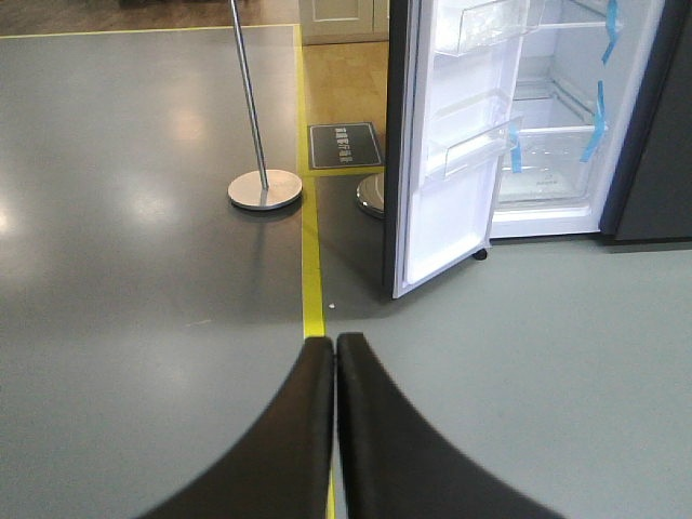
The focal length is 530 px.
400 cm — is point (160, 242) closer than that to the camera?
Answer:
yes
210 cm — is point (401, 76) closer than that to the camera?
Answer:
yes
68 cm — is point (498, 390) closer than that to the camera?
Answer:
no
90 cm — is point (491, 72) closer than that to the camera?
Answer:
no
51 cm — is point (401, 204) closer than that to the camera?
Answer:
no
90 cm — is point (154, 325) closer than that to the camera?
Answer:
no
